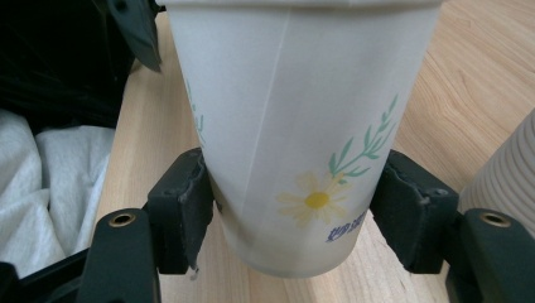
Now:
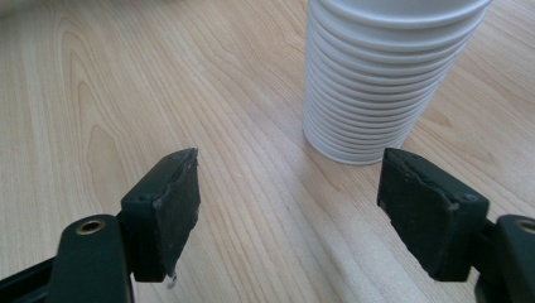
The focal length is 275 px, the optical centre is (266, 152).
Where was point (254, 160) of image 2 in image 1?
hidden
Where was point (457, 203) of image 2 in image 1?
on the gripper
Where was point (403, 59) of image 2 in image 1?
out of view
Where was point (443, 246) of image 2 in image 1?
on the gripper
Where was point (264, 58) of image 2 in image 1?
[416, 126]
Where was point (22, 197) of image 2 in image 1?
hidden
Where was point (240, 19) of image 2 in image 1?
hidden
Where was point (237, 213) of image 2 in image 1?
[376, 286]
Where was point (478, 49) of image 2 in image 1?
out of view
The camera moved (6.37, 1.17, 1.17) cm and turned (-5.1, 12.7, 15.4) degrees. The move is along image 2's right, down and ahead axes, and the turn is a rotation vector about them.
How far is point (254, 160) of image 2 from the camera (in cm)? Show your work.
Same point in image 1: hidden, so can't triangulate
Estimated depth ≈ 19.0 cm
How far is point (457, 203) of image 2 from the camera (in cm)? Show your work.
Same point in image 1: it moves with the camera, so can't triangulate
Estimated depth ≈ 6.7 cm
